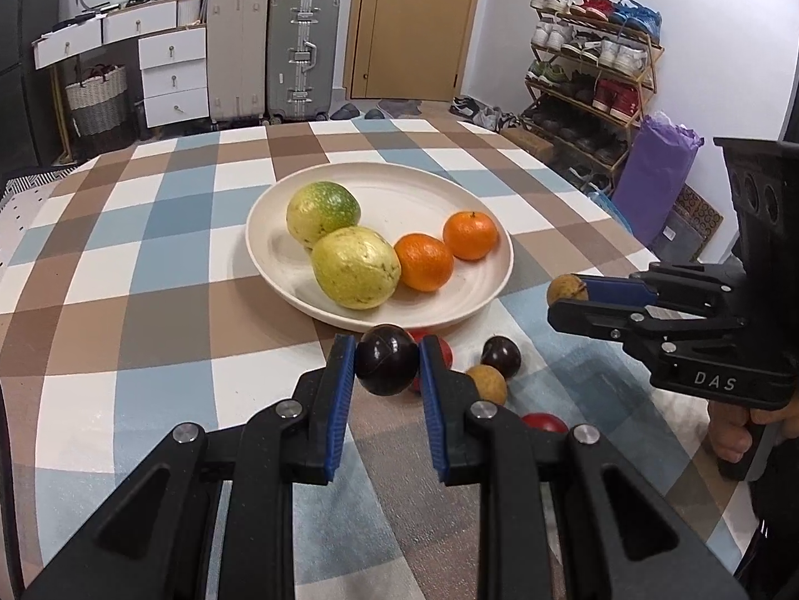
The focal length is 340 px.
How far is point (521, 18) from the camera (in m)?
2.018
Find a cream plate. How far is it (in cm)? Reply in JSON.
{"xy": [400, 201], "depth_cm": 38.4}
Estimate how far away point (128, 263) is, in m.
0.259
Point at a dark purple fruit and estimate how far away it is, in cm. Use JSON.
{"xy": [388, 354], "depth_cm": 12.2}
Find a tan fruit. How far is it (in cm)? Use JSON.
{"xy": [490, 382], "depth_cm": 19.0}
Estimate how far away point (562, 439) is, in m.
0.069
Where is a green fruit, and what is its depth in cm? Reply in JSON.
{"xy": [357, 269], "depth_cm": 22.3}
